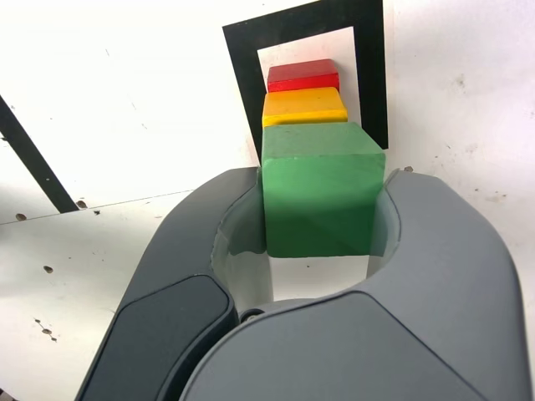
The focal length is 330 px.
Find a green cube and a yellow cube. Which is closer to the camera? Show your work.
Green cube: pixel (322, 188), depth ≈ 10.1 cm
Yellow cube: pixel (304, 105), depth ≈ 15.9 cm
Compare the depths: 10.1 < 15.9
Answer: green cube
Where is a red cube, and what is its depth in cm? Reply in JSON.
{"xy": [303, 74], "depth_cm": 18.7}
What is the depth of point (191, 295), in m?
0.071
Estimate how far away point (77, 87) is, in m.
0.227
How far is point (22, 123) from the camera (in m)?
0.245
